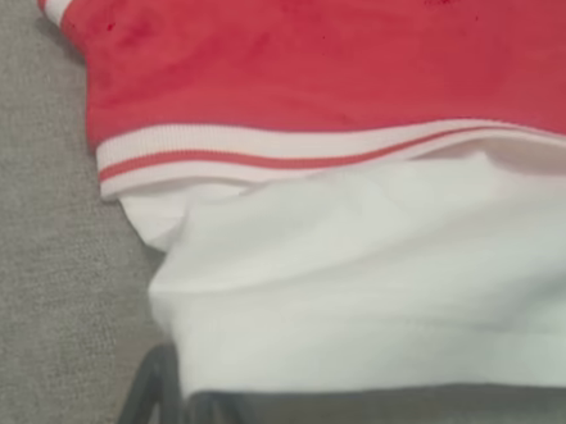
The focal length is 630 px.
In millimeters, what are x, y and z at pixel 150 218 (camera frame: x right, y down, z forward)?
(-34, 2, 162)

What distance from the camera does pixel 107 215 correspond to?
0.539 ft

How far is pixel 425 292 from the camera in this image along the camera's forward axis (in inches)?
5.04

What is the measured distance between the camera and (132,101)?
0.176 metres

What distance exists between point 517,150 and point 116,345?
11.7cm

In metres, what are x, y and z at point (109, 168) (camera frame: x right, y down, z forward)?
(-0.046, -0.012, 0.166)

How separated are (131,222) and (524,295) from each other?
0.094 meters

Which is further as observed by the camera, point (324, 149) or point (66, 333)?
point (324, 149)

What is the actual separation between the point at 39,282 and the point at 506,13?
178 mm

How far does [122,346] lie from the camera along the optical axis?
14.5cm

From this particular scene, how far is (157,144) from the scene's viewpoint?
16.9 cm

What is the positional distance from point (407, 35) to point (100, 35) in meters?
0.096

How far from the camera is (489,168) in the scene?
0.574 ft

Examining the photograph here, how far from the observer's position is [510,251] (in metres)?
0.139

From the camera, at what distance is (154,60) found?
186 mm

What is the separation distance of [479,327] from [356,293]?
0.032 meters

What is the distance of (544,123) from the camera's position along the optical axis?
7.93 inches

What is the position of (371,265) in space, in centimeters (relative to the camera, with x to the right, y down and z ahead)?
(1.7, 1.1, 13.0)

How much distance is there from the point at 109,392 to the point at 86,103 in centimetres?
8.4
